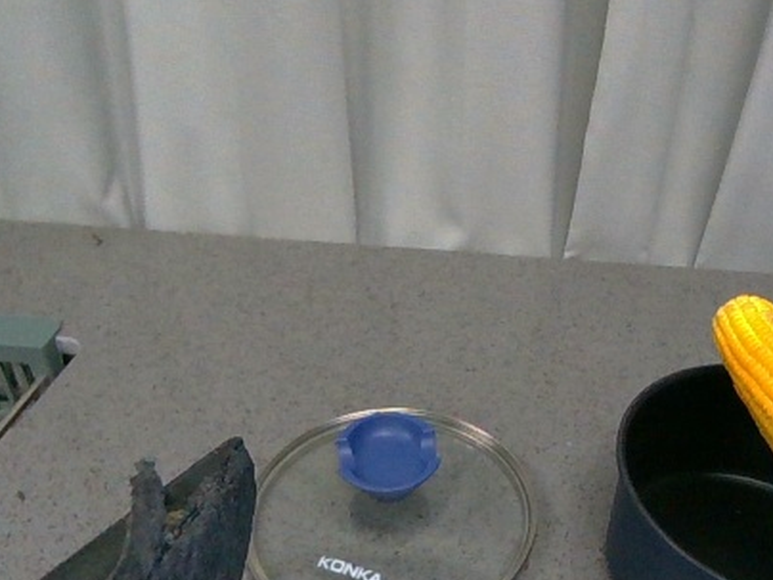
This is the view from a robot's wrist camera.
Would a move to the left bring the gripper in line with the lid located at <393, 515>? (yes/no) Yes
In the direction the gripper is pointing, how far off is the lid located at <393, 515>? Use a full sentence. The along-axis distance from the fingertips to the lid located at <393, 515> works out to 0.253 metres.
